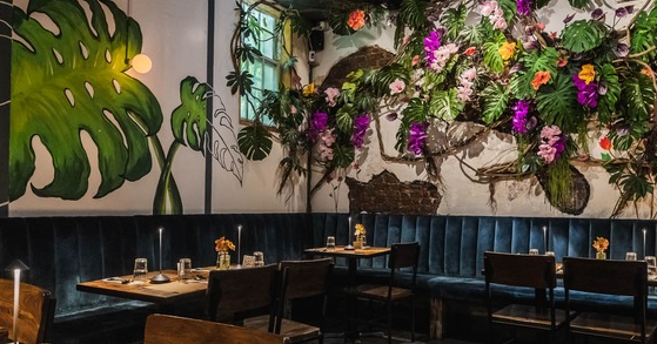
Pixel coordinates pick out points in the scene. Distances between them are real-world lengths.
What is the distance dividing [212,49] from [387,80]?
1765 millimetres

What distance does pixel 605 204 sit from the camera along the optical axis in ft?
15.8

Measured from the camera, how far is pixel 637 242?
14.7 ft

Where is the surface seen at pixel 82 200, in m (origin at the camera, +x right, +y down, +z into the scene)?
(-1.78, 0.21, 4.04)

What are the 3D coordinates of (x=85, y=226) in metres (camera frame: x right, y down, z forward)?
(-1.67, 0.37, 3.80)

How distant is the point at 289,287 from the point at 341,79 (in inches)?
152

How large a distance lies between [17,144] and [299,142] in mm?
3038

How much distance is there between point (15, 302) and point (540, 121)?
183 inches

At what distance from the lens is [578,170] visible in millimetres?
4921

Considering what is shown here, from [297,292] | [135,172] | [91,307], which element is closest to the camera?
[297,292]

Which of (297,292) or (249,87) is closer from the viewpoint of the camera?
(297,292)

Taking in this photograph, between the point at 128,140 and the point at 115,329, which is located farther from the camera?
the point at 128,140

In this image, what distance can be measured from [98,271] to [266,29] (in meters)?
3.27

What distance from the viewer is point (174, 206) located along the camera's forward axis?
476cm

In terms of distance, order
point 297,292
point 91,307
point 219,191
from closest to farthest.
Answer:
1. point 297,292
2. point 91,307
3. point 219,191

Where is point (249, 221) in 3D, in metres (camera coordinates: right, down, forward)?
(-0.73, 0.46, 5.17)

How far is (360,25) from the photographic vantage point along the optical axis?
6.00 meters

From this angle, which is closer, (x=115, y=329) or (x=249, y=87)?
(x=115, y=329)

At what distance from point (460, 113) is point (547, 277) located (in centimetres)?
249

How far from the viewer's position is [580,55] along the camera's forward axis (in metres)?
4.66

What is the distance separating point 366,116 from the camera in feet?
19.8

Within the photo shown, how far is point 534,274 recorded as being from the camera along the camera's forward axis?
132 inches

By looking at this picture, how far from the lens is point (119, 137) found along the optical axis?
4.31 metres
